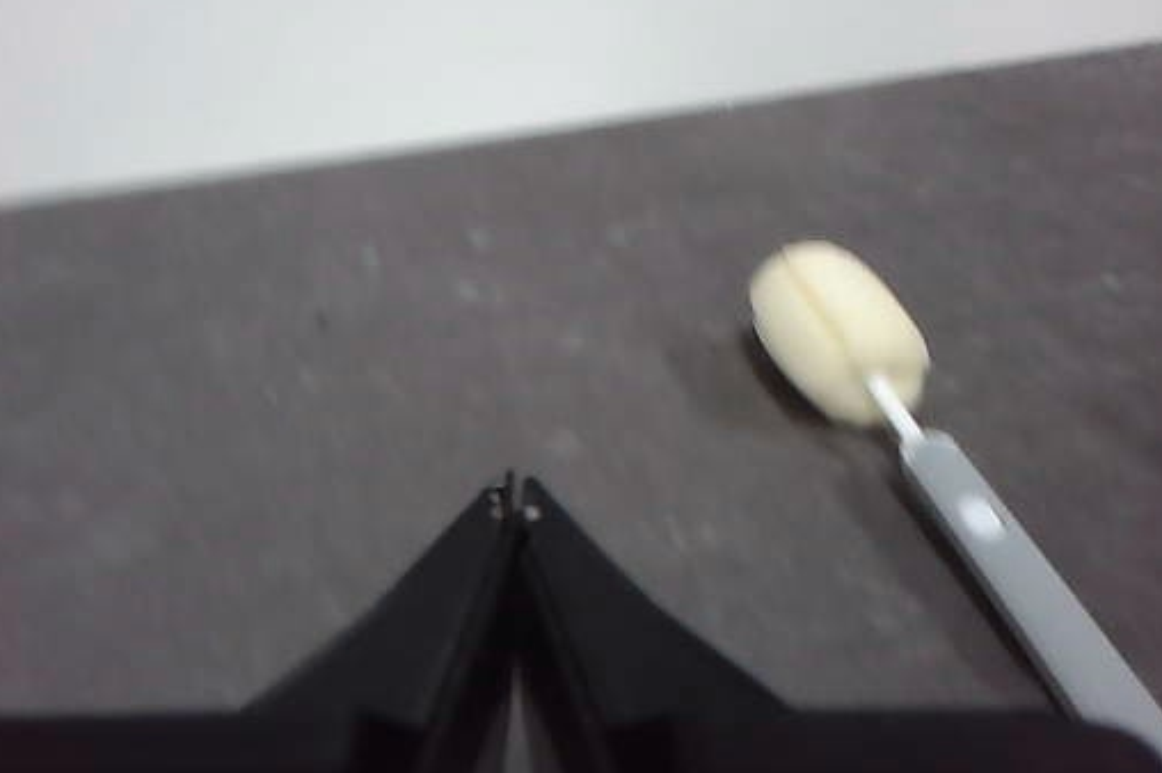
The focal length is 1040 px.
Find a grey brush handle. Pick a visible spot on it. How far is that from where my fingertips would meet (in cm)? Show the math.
Where the fingertips would meet: pixel (512, 512), depth ≈ 13.3 cm
Grey brush handle: pixel (1069, 646), depth ≈ 27.5 cm
Forward = object depth - fingertip depth = 27.5 - 13.3 = 14.2 cm
Right of the fingertips ≈ 14.7 cm
Down from the fingertips ≈ 6.4 cm
Distance = √(forward² + right² + down²) = √(14.2² + 14.7² + 6.4²) = 21.4 cm
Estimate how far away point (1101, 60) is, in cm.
80.6
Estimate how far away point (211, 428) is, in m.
0.439
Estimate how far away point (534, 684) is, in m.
0.108
